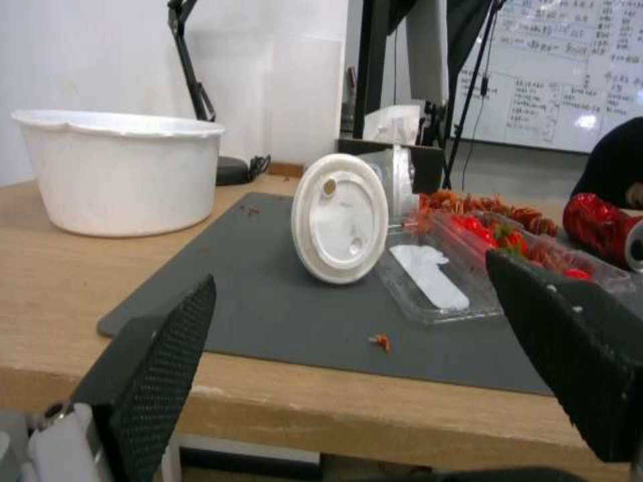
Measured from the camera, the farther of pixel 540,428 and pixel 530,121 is pixel 530,121.
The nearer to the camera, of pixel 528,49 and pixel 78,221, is pixel 78,221.
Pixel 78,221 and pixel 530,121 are 2.76 m apart.
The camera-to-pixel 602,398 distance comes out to 0.07 m.
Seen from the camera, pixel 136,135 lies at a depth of 0.32 m.
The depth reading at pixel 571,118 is 2.33 m.
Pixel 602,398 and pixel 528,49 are 2.77 m apart.
